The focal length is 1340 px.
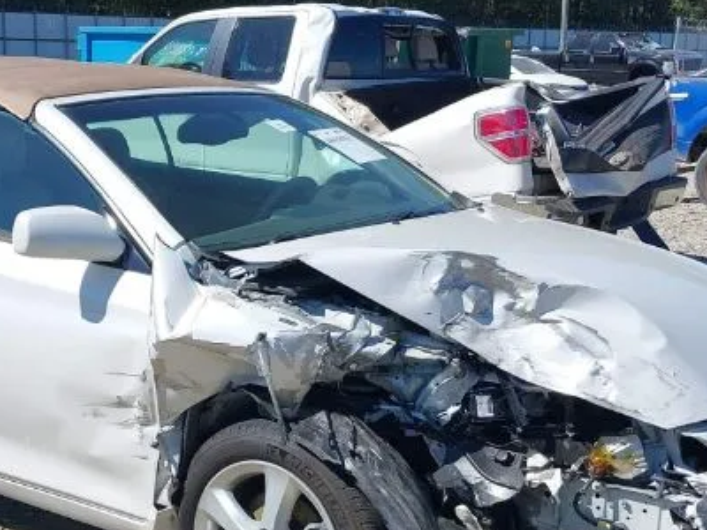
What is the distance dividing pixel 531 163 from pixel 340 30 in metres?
2.02

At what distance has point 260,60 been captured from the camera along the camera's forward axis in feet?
32.6

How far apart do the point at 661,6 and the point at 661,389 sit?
68433 millimetres

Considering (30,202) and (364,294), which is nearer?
(364,294)

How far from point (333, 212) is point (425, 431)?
120 cm

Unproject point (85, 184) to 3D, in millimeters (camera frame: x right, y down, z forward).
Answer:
(-853, -257, 4252)

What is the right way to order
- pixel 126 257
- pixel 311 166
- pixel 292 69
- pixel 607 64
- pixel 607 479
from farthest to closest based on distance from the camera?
pixel 607 64 > pixel 292 69 > pixel 311 166 > pixel 126 257 > pixel 607 479

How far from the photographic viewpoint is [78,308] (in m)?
4.03

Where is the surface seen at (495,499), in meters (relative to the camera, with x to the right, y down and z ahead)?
(0.36, 0.60, 3.43)

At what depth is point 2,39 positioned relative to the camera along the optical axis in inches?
1445

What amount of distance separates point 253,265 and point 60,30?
116ft

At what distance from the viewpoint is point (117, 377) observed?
12.9 ft

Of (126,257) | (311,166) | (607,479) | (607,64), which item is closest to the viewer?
(607,479)

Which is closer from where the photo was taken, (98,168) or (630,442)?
(630,442)

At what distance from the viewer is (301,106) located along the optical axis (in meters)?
5.32

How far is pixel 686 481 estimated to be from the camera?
345 cm

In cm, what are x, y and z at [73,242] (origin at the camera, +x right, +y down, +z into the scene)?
(-82, -7, 391)

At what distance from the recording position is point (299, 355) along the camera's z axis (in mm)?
3551

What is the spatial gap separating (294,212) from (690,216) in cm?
938

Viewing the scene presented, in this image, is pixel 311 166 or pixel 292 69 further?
pixel 292 69

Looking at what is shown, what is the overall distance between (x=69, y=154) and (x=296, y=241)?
785 millimetres

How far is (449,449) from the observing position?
359 centimetres

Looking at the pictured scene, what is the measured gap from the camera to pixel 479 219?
190 inches
